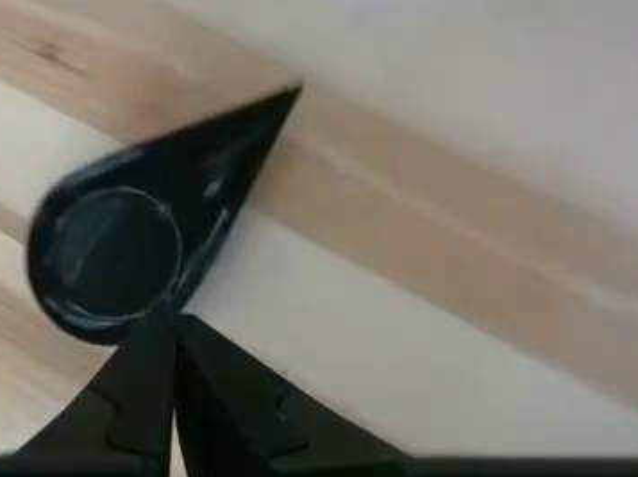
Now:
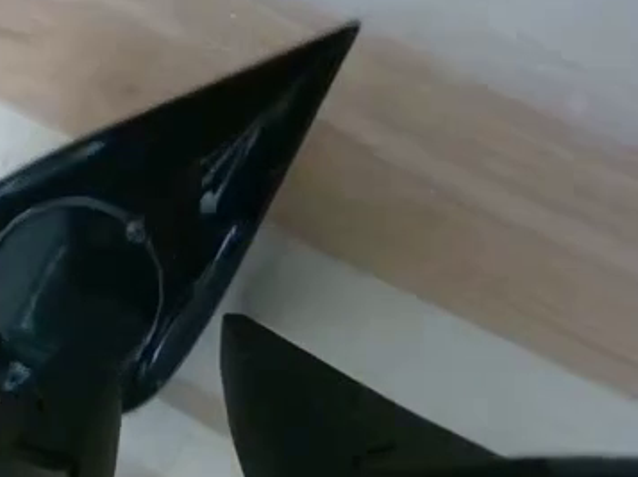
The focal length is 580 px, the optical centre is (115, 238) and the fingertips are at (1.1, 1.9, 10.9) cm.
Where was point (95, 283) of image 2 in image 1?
[137, 244]
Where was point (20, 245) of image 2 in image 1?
[85, 218]
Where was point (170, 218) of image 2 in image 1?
[185, 202]
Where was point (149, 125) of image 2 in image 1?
[174, 141]
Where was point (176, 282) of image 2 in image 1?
[189, 243]
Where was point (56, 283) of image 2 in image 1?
[109, 244]
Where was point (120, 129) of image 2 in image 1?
[156, 143]
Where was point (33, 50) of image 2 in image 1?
[97, 83]
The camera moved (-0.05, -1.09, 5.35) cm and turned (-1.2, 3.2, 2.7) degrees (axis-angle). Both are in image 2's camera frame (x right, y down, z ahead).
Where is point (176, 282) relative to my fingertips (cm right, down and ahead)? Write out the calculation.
In image 1: (189, 243)
Lens distortion: small
Without the rotation = (189, 243) rotated by (1.2, -3.2, -2.7) degrees = (156, 228)
Disparity in y = 228 − 282 = -54 px
Pixels from centre = 228 − 238 = -10 px
Depth = (focal length × move down − pixels from centre × move ahead) ÷ disparity = (580 × (-1.09) − (-10) × 5.35) ÷ (-54) = (-632.2 − (-53.5)) ÷ (-54) = -578.7 ÷ (-54) = 10.7 cm
Right of the camera = (x − centre x) × depth ÷ focal length = (176 − 115) × 10.7 ÷ 580 = 1.1 cm
Down from the camera = (y − centre y) × depth ÷ focal length = (282 − 238) × 10.7 ÷ 580 = 0.8 cm
From the fingertips = (right, down, depth) − fingertips = (1.1, 0.8, 10.7) − (1.1, 1.9, 10.9) = (0.0, -1.1, -0.2) cm
Between the fingers? maybe
